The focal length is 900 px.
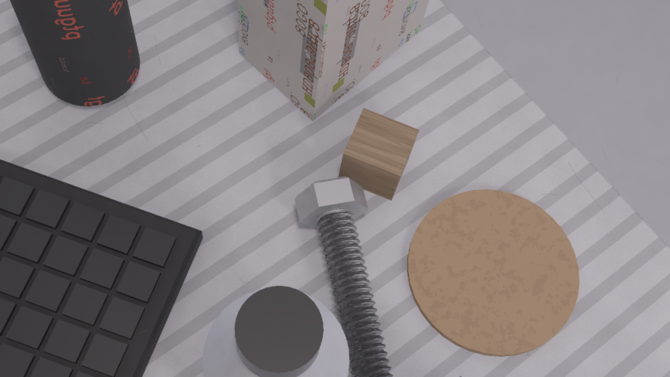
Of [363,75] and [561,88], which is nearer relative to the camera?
[363,75]

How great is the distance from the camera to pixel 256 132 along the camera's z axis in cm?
48.9

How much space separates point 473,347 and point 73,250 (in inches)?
7.96

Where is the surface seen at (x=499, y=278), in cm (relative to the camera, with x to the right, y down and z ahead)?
(8.5, 4.6, 46.1)

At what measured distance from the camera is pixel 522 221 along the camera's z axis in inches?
18.72

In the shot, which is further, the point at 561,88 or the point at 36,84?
the point at 561,88

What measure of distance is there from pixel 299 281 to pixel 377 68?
135 mm

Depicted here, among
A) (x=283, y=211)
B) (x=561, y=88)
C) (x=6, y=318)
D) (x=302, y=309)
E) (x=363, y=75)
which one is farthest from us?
(x=561, y=88)

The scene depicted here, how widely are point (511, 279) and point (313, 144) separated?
127mm

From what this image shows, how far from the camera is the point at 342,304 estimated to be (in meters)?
0.433

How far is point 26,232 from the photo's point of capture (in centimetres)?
43.7

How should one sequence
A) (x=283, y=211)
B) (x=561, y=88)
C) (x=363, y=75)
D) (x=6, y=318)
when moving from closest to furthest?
(x=6, y=318), (x=283, y=211), (x=363, y=75), (x=561, y=88)

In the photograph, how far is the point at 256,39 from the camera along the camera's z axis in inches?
18.75

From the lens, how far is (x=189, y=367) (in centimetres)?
43.4

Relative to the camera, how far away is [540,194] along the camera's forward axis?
1.598 feet

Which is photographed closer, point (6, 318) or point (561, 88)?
point (6, 318)

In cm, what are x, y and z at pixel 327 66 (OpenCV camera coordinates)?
(-0.4, -6.1, 44.9)

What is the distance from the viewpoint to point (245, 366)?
309 mm

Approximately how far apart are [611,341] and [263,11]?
0.796ft

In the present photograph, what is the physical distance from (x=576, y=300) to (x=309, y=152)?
0.159 metres

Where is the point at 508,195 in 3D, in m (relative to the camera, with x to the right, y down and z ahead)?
(0.093, 0.004, 0.481)

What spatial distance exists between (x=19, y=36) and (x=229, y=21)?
117 millimetres

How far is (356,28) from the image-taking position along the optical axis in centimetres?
44.1
